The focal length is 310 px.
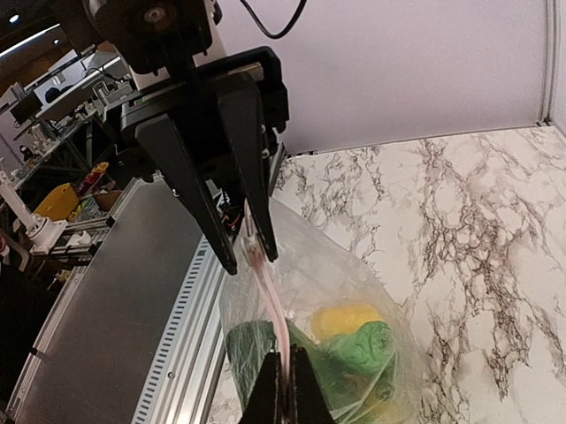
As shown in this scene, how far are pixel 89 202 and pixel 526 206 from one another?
5.546ft

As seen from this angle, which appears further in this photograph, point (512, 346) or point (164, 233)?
point (164, 233)

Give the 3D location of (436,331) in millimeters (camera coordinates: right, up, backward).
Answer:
(210, -159, -339)

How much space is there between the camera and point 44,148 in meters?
2.553

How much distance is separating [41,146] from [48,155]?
195 millimetres

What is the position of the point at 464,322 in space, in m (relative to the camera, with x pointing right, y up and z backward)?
(0.249, -0.149, -0.330)

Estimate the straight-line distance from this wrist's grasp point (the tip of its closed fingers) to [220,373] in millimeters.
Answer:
372

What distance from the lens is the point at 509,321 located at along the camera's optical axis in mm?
300

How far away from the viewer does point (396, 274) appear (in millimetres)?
426

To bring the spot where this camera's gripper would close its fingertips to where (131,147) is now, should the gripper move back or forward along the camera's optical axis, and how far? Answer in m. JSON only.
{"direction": "forward", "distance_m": 0.066}

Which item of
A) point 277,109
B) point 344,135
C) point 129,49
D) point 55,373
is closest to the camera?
point 129,49

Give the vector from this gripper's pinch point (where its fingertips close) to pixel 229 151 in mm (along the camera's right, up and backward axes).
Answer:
(-29, 87, -84)

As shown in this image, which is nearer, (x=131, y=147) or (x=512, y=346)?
(x=131, y=147)

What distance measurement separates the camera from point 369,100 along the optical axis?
2.182ft

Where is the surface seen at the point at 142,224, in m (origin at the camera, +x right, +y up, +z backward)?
(-0.358, -0.040, -0.771)

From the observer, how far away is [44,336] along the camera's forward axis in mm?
581

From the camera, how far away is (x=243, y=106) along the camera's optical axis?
137mm

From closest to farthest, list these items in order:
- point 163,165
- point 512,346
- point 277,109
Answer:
point 163,165 < point 277,109 < point 512,346

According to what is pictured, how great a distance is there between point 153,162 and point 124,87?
0.905 meters

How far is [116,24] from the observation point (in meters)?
0.079

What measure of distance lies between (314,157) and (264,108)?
1.788ft

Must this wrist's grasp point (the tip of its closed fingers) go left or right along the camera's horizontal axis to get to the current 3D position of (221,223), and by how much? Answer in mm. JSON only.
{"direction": "left", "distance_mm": 25}

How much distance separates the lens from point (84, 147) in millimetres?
3150

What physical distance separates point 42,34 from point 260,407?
17.469 ft

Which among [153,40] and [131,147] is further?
[131,147]

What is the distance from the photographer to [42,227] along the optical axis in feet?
2.789

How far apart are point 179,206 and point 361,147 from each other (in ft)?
1.564
